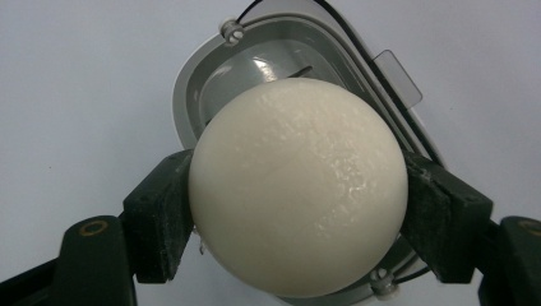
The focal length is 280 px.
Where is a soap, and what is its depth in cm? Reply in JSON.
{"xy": [297, 185], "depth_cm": 7.2}
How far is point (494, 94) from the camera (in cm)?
15.5
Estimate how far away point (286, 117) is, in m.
0.075
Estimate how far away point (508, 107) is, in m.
0.153
